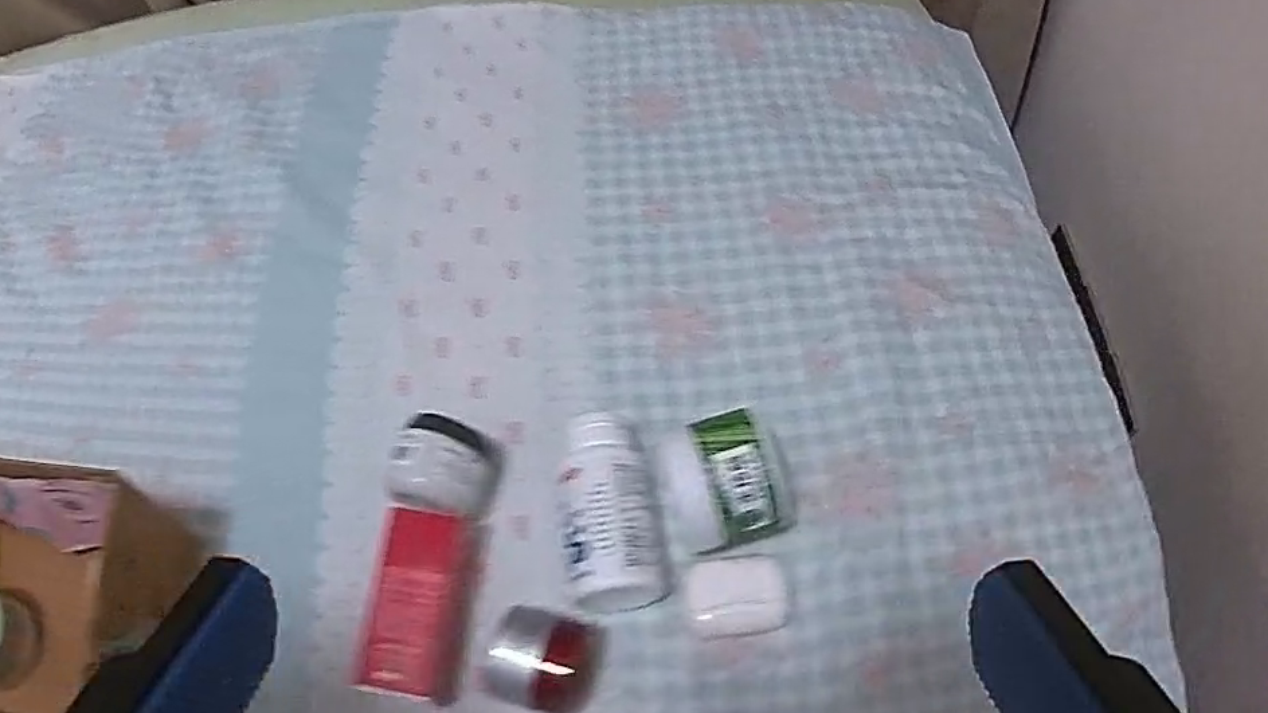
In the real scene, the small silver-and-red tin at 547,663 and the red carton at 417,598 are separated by 7cm, point to point.
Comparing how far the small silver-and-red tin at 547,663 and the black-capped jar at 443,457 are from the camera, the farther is the black-capped jar.
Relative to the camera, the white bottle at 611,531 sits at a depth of 39cm.
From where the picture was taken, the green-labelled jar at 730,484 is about 39cm away.
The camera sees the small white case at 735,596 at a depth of 40cm.
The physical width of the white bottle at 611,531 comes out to 5cm.
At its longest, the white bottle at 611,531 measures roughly 10cm.
